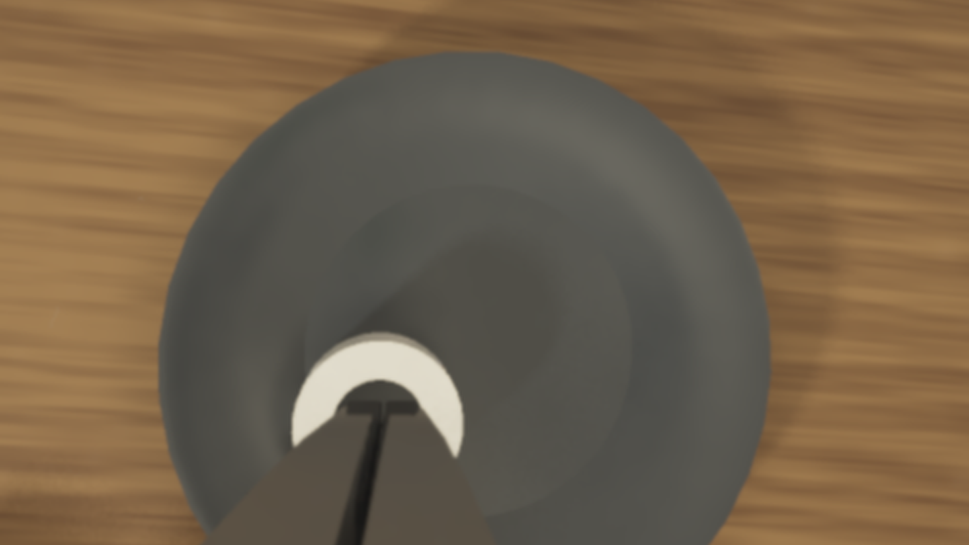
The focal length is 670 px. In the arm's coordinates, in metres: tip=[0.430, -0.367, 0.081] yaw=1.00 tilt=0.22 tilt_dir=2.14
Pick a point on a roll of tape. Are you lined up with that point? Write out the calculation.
Roll of tape: pixel (379, 364)
Where the gripper would land: (379, 345)
Offset right in the picture ≈ 0.000 m
Offset up in the picture ≈ -0.007 m
Picture right, in the arm's axes = (cos(yaw), sin(yaw)) = (cos(1.00), sin(1.00)) = (0.540, 0.841)
Picture up, in the arm's axes = (-sin(yaw), cos(yaw)) = (-0.841, 0.540)
Move = offset right * picture right + offset up * picture up = 0.000 * (0.540, 0.841) + (-0.007) * (-0.841, 0.540) = (0.006, -0.004) m
Target = tip + move = (0.430, -0.367) + (0.006, -0.004) = (0.436, -0.371) m
Length of the move = sqrt(0.006^2 + (-0.004)^2) = 0.007 m
Lined up (within 0.02 m)? 0.007 < 0.02, so yes
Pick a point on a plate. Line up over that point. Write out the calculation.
Plate: pixel (518, 297)
Where the gripper would land: (379, 345)
Offset right in the picture ≈ 0.053 m
Offset up in the picture ≈ 0.014 m
Picture right, in the arm's axes = (cos(yaw), sin(yaw)) = (cos(1.00), sin(1.00)) = (0.540, 0.841)
Picture up, in the arm's axes = (-sin(yaw), cos(yaw)) = (-0.841, 0.540)
Move = offset right * picture right + offset up * picture up = 0.053 * (0.540, 0.841) + 0.014 * (-0.841, 0.540) = (0.017, 0.052) m
Target = tip + move = (0.430, -0.367) + (0.017, 0.052) = (0.447, -0.315) m
Length of the move = sqrt(0.017^2 + 0.052^2) = 0.055 m
Already lined up (within 0.02 m)? 0.055 >= 0.02, so no
